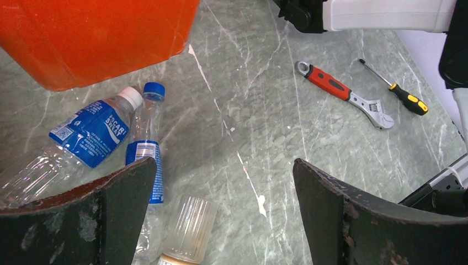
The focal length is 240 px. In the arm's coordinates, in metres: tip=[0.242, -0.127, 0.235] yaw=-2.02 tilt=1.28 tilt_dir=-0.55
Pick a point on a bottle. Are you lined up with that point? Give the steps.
Bottle: at (85, 138)
Where the gripper would land if lowered straight down: (179, 199)
Offset right in the picture ~ -0.122 m
Offset up in the picture ~ 0.058 m
Picture right, in the arm's axes = (cos(yaw), sin(yaw)) = (cos(-2.02), sin(-2.02)) = (-0.434, -0.901)
Picture up, in the arm's axes = (-sin(yaw), cos(yaw)) = (0.901, -0.434)
Move = offset right * picture right + offset up * picture up = -0.122 * (-0.434, -0.901) + 0.058 * (0.901, -0.434) = (0.105, 0.085) m
Goal = tip + move = (0.242, -0.127) + (0.105, 0.085) = (0.347, -0.042) m
Distance to move = sqrt(0.105**2 + 0.085**2) = 0.135 m
Lined up (within 0.02 m)? 0.135 >= 0.02, so no
